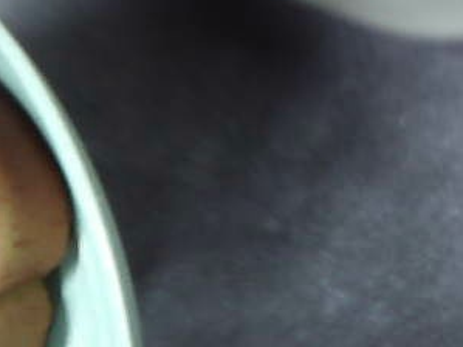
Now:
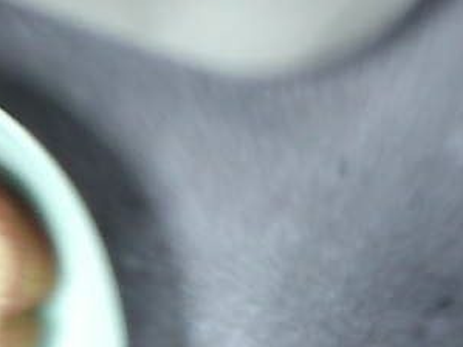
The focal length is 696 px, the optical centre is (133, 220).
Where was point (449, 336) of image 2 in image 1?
out of view
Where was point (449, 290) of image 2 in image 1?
out of view
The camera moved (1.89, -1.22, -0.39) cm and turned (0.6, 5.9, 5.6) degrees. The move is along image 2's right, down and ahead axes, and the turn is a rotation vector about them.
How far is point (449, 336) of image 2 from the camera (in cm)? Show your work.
In image 1: out of view, so can't triangulate
Depth by eye ~ 17.9 cm
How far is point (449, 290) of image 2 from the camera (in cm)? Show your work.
In image 1: out of view, so can't triangulate
Depth by eye ~ 18.1 cm
